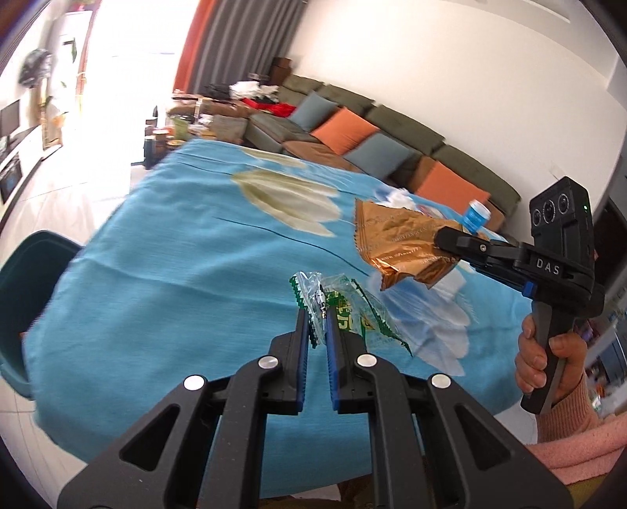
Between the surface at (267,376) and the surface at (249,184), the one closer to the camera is the surface at (267,376).
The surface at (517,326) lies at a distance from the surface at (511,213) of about 54.9 in.
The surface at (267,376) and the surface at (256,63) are 157.2 in apart.
